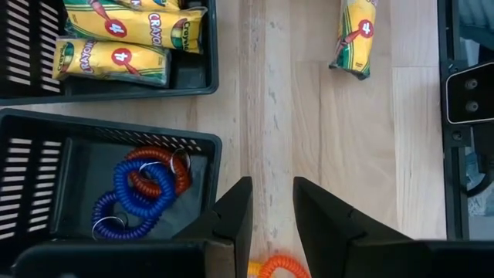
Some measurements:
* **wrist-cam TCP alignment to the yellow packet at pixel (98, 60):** Left by 12.9 cm and up by 4.9 cm
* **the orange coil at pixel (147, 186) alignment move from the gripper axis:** Left by 9.6 cm and down by 5.2 cm
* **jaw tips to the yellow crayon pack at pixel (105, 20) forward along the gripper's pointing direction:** 10.0 cm
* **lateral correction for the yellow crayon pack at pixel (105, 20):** Left
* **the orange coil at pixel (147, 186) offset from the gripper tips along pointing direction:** 8.7 cm
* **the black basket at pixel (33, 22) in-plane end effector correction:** Left by 18.1 cm and up by 7.7 cm
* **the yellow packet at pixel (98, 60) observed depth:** 19.5 cm
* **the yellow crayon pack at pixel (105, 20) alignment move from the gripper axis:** Left by 11.4 cm and up by 7.6 cm
